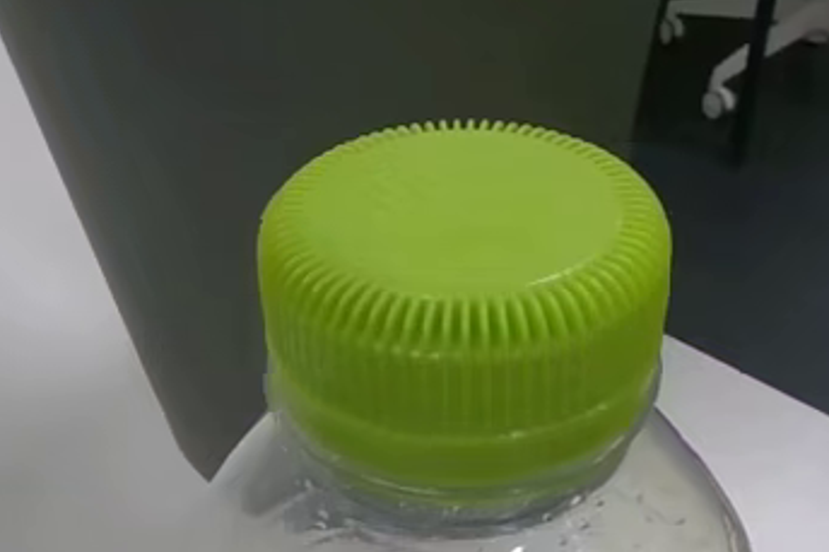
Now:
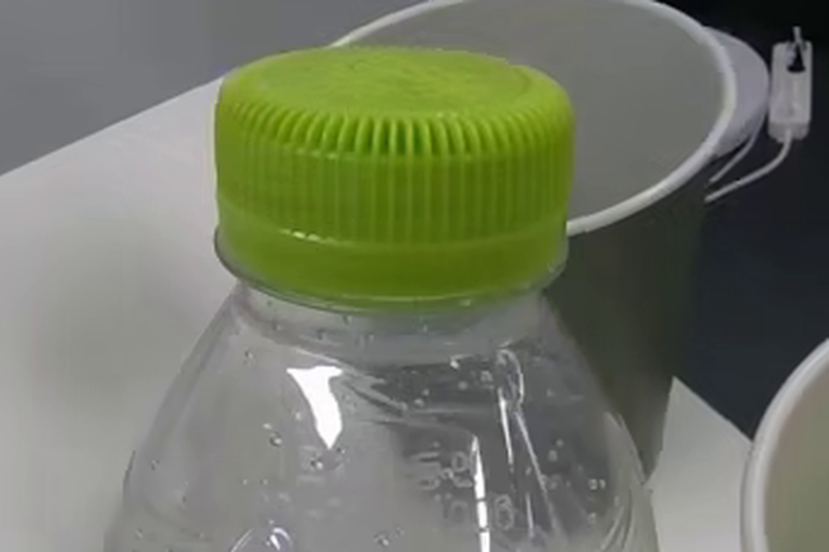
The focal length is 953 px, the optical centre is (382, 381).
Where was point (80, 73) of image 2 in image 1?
out of view
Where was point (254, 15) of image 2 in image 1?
out of view
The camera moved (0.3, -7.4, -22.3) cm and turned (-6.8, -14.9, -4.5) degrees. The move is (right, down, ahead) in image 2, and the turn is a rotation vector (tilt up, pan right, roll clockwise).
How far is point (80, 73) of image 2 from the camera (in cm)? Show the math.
Same point in image 1: out of view, so can't triangulate
Estimated depth ≈ 172.5 cm
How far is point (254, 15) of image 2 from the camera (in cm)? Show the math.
Same point in image 1: out of view, so can't triangulate
Estimated depth ≈ 184.0 cm
